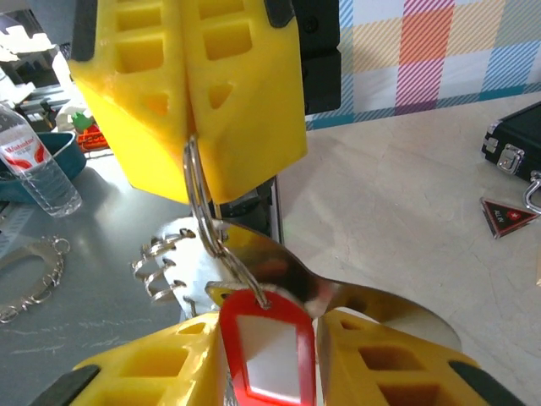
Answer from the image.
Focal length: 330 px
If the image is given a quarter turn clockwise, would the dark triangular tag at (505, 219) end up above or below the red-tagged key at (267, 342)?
below
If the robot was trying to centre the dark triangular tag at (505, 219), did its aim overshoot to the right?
no
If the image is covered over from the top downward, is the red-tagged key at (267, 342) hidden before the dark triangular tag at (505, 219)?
no
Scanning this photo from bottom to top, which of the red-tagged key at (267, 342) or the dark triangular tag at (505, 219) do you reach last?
the dark triangular tag
